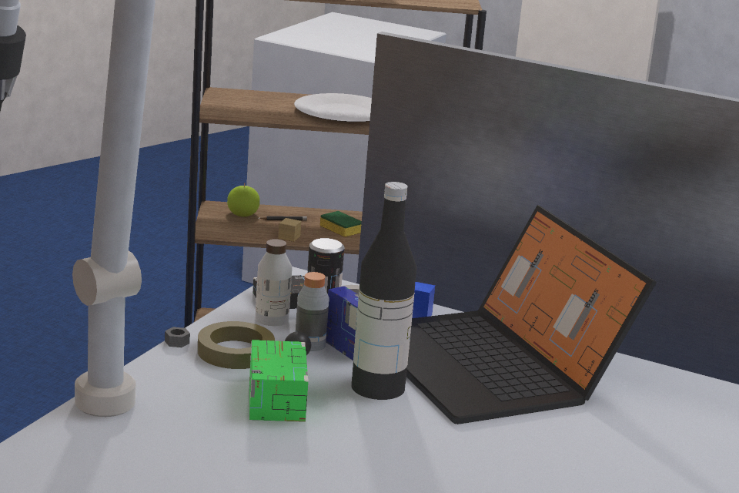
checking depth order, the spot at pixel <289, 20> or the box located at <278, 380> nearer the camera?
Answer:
The box located at <278, 380>
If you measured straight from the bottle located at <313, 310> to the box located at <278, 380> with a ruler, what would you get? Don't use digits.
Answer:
Twenty-three centimetres
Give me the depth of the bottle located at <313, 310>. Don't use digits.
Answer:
Two hundred twelve centimetres
